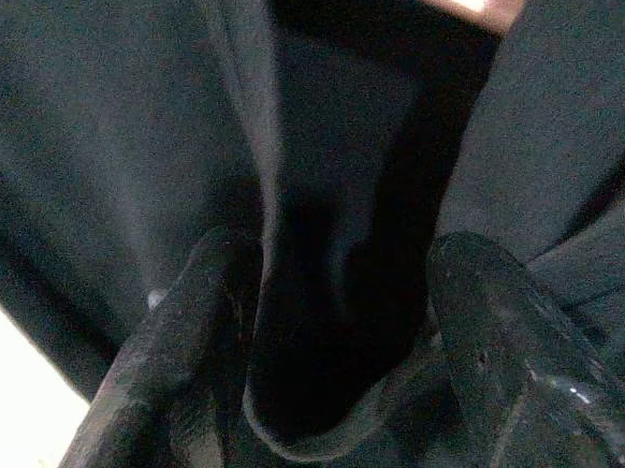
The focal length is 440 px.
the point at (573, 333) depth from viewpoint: 62 millimeters.
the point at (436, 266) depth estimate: 90 millimeters.
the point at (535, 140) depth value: 90 millimeters.
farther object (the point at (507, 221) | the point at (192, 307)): The point at (507, 221).
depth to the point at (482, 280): 73 millimeters.
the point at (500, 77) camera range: 91 millimeters.
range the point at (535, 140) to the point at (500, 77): 15 millimeters.
